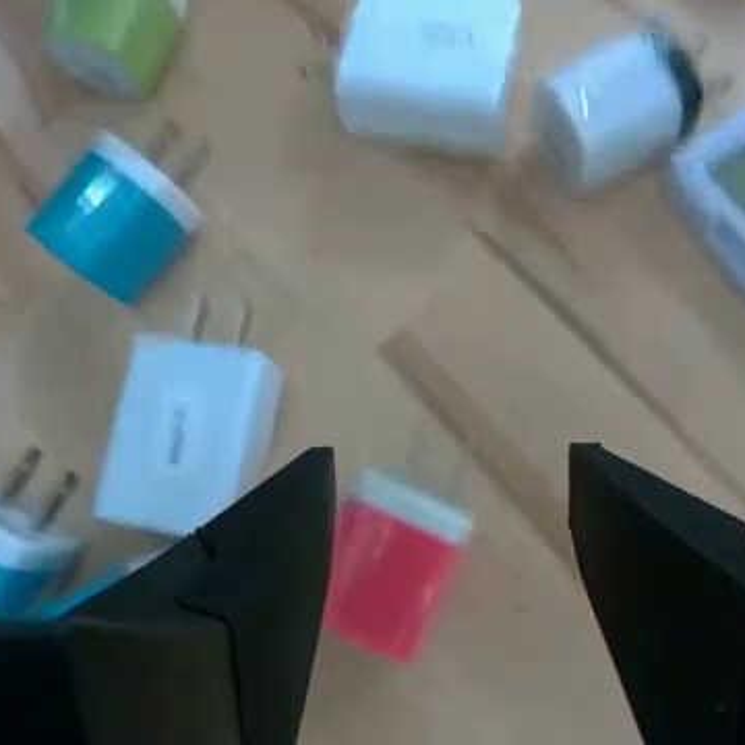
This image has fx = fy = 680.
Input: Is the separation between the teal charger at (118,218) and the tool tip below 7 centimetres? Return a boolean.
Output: false
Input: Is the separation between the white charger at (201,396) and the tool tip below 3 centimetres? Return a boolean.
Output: false
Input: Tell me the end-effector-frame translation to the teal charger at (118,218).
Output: 8.4 centimetres left, 3.1 centimetres up, 8.2 centimetres forward
